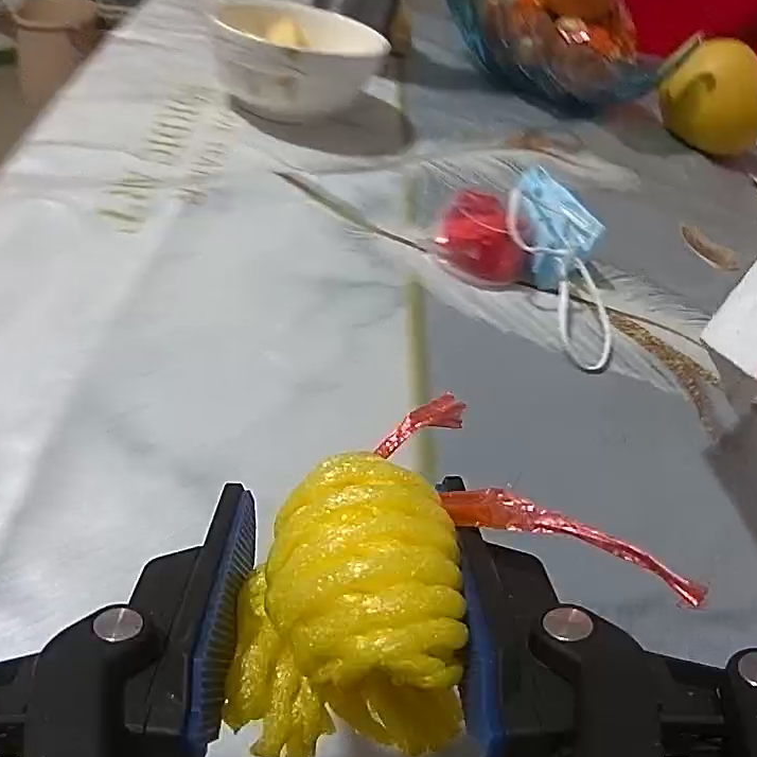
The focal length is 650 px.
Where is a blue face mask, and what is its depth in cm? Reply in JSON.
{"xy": [557, 231], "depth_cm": 31.8}
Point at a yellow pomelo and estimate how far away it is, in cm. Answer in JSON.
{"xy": [716, 93], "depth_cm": 55.1}
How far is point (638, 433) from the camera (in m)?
0.27
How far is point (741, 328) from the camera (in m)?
0.22
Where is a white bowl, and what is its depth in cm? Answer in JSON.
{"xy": [297, 56], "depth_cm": 34.0}
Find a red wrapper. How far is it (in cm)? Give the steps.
Pixel: (477, 236)
Edge pixels: (472, 282), (492, 193)
Size in pixels = sqrt((492 - 472)**2 + (282 - 193)**2) = 91 px
Real size ~ 4.7 cm
Distance from the camera = focal length * real size / size in pixels = 650 * 4.7 / 91 = 33.6 cm
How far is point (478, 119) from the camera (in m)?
0.48
